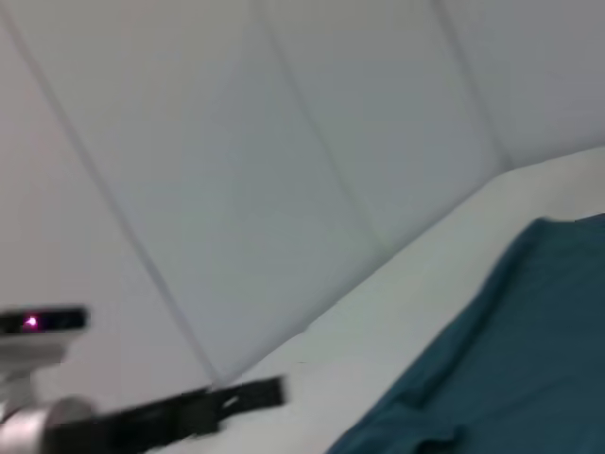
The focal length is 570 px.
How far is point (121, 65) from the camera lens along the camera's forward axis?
2.759 ft

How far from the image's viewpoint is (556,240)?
2.418ft

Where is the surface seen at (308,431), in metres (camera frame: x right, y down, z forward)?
(0.001, 0.218, 0.622)

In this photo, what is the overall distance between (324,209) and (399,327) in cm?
31.4

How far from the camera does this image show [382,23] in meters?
1.09

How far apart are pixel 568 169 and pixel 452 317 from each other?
0.47m

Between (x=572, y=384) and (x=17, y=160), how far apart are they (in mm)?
701

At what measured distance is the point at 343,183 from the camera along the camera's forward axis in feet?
3.37

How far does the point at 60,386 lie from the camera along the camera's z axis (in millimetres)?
779

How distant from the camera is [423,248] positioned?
101.2 cm

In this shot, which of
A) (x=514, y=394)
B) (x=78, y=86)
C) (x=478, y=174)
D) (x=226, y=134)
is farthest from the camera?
(x=478, y=174)

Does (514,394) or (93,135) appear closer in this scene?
(514,394)

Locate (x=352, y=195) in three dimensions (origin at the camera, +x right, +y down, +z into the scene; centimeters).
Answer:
(8.0, -6.2, 103.6)

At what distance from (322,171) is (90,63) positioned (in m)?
0.41

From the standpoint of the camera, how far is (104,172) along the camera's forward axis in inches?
32.24

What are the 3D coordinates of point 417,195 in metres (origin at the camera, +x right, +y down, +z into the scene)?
(0.213, -0.067, 1.116)

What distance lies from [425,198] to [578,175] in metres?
0.28

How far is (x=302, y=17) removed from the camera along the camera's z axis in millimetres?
1004

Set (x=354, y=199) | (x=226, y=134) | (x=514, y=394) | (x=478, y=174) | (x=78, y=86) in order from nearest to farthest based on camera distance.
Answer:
(x=514, y=394)
(x=78, y=86)
(x=226, y=134)
(x=354, y=199)
(x=478, y=174)

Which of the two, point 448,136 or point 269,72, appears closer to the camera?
point 269,72

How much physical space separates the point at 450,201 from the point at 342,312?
383 mm

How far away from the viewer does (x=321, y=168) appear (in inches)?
39.59

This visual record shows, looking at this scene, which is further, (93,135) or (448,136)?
(448,136)
